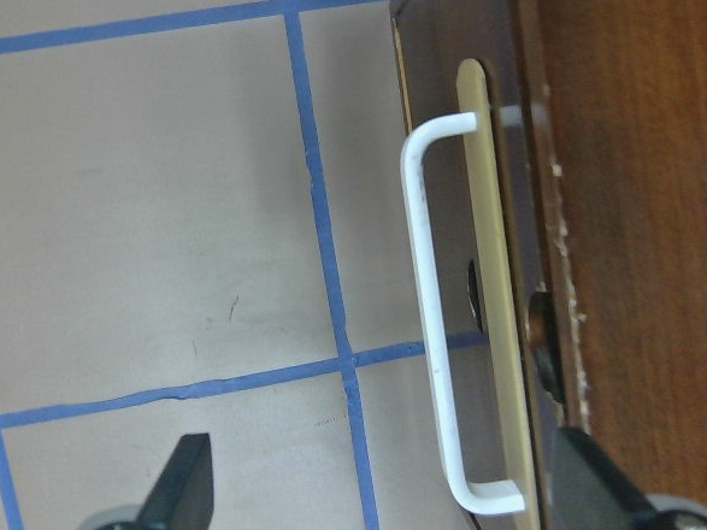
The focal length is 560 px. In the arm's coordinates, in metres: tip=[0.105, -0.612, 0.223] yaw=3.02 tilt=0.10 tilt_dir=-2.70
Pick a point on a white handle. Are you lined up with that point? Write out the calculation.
White handle: pixel (499, 496)
Spot straight below the gripper: (329, 307)
Gap right in the picture ≈ 0.060 m
Gap up in the picture ≈ -0.054 m
Picture right, in the arm's axes = (cos(yaw), sin(yaw)) = (cos(3.02), sin(3.02)) = (-0.993, 0.121)
Picture up, in the arm's axes = (-sin(yaw), cos(yaw)) = (-0.121, -0.993)
Move = gap right × picture right + gap up × picture up = 0.060 × (-0.993, 0.121) + (-0.054) × (-0.121, -0.993) = (-0.053, 0.061) m
Goal = tip + move = (0.105, -0.612) + (-0.053, 0.061) = (0.052, -0.551) m
Distance to move = √((-0.053)² + 0.061²) = 0.081 m
Lined up (within 0.02 m)? 0.081 ≥ 0.02, so no
